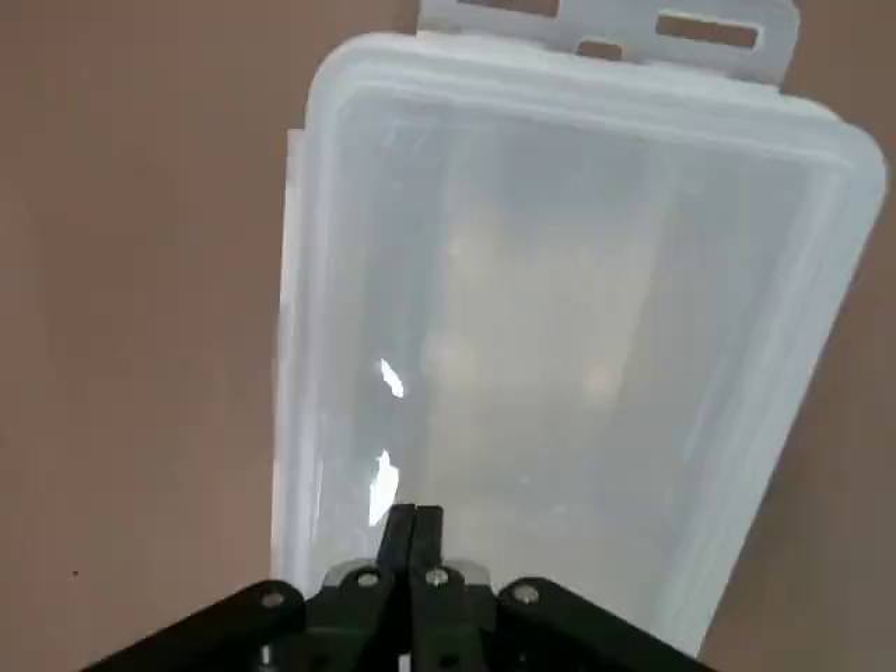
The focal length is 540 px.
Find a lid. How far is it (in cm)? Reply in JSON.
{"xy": [570, 266], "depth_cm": 25.9}
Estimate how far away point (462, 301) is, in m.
0.267
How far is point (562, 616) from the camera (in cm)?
9.4
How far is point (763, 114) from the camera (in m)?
0.134
